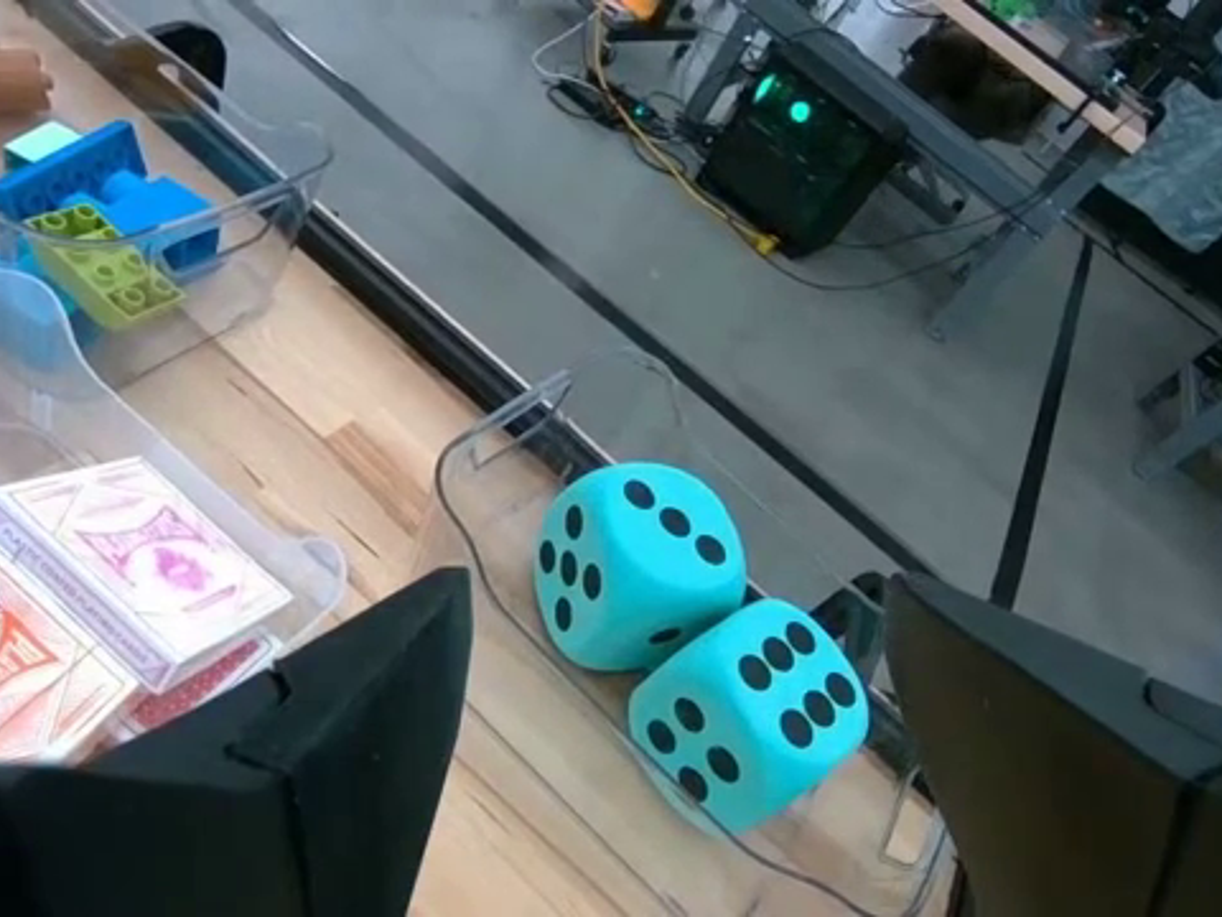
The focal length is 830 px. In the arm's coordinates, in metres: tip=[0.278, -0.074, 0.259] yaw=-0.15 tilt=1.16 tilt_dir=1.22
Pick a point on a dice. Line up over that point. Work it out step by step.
Dice: at (709, 635)
Where the gripper would land: below the image
Gap right in the image ≈ 0.130 m
Gap up in the image ≈ 0.138 m
Image right, in the arm's axes = (cos(yaw), sin(yaw)) = (cos(-0.15), sin(-0.15)) = (0.989, -0.149)
Image up, in the arm's axes = (-sin(yaw), cos(yaw)) = (0.149, 0.989)
Move = gap right · image right + gap up · image up = 0.130 · (0.989, -0.149) + 0.138 · (0.149, 0.989) = (0.149, 0.117) m
New position = tip + move = (0.278, -0.074) + (0.149, 0.117) = (0.427, 0.043) m
Distance to move = √(0.149² + 0.117²) = 0.189 m
Lined up before the move (within 0.02 m)? 0.189 ≥ 0.02, so no
